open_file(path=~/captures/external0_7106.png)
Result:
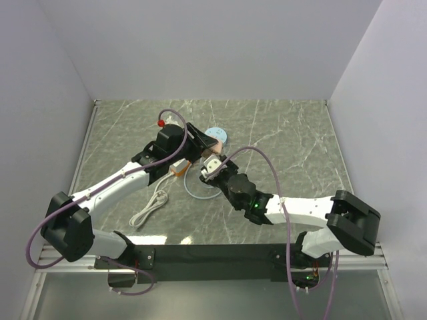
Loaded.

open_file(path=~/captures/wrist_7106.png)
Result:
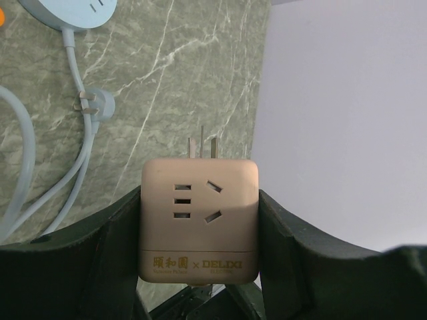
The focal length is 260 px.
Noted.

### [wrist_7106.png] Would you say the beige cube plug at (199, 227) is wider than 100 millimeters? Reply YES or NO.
NO

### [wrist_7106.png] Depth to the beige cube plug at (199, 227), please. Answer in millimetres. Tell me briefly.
Close to 116 millimeters.

